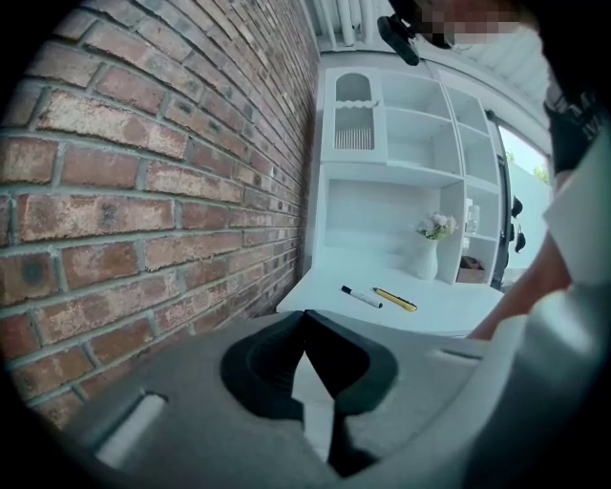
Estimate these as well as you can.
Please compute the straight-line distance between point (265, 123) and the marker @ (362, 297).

622 millimetres

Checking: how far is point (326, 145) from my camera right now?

595 millimetres

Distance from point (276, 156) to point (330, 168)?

312 millimetres

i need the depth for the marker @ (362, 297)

399 millimetres

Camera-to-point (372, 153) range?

539 millimetres

